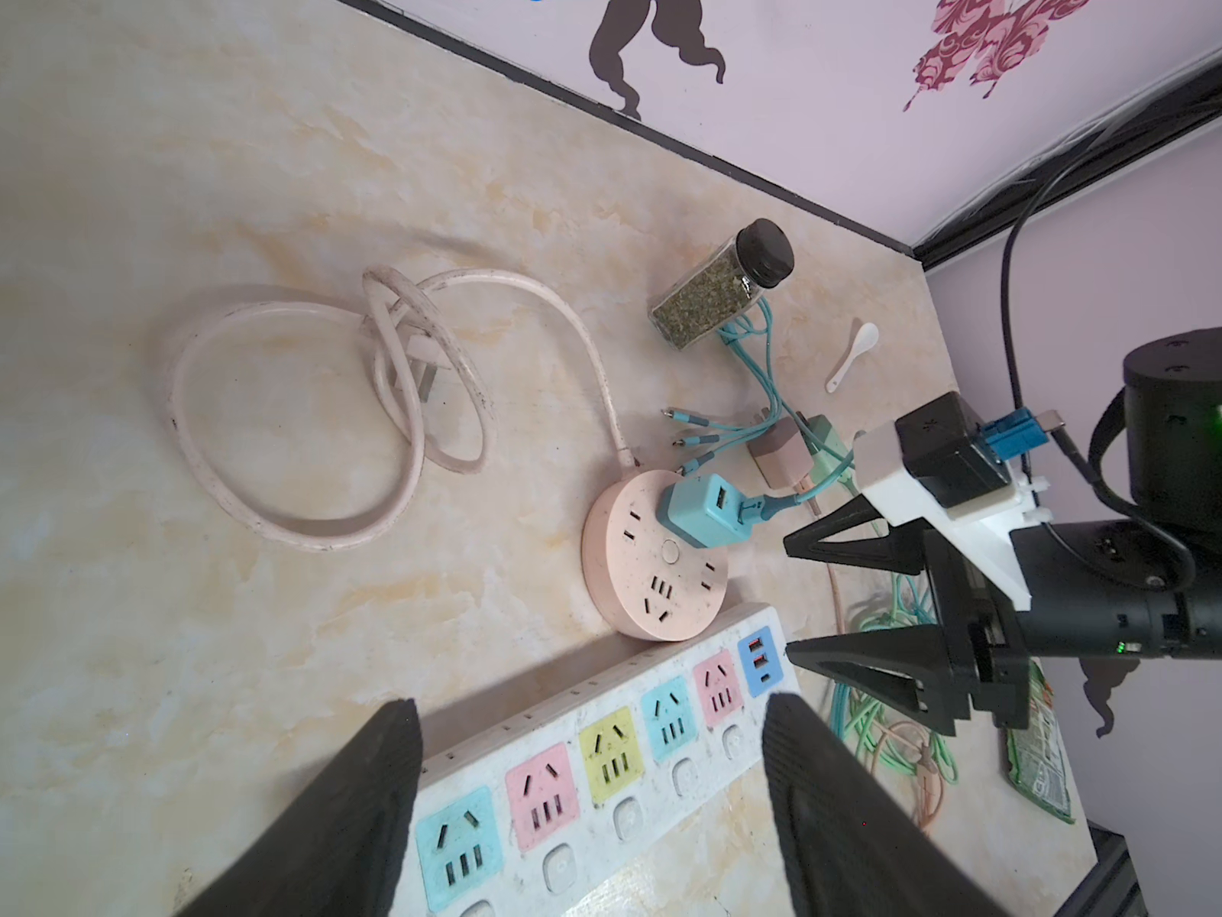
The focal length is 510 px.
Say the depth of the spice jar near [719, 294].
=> It's roughly 0.36 m from the lens.
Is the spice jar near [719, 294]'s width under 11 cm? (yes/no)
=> Yes.
